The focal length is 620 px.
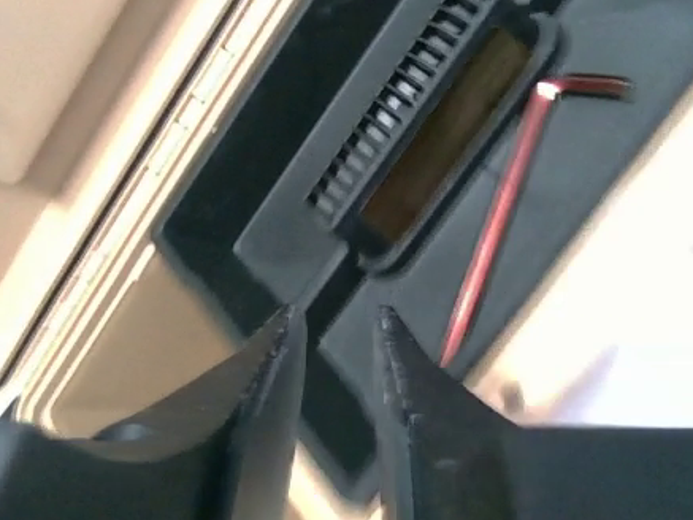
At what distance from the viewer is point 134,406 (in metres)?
0.432

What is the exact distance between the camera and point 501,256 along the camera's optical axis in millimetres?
271

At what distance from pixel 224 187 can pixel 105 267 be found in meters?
0.085

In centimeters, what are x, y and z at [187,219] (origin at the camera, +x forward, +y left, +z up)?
(35.4, 9.0, 2.3)

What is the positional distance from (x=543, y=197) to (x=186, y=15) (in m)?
0.222

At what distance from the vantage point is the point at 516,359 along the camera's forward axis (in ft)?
0.707

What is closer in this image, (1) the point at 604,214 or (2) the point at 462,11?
(1) the point at 604,214

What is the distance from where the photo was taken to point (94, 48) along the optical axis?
1.066 feet

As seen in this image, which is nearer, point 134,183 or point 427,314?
point 427,314

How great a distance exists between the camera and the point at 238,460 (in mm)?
77

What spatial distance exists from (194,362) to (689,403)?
31.9 centimetres

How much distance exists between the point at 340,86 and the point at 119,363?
0.735ft

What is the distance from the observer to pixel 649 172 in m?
0.202

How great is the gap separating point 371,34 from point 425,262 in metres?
0.140

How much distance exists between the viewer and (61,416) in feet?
1.294

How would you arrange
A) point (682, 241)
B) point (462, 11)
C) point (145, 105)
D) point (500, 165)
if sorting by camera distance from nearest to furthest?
point (682, 241) < point (462, 11) < point (500, 165) < point (145, 105)

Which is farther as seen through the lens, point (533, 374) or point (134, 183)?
point (134, 183)

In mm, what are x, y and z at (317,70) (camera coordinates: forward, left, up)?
(342, 16, 105)

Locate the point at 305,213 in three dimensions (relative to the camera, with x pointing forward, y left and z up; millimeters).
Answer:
(349, 23, 26)

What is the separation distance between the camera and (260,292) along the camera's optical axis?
0.345 meters

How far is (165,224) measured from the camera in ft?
1.146

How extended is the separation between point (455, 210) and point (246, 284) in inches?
4.93

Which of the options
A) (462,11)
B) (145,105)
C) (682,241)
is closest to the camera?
(682,241)
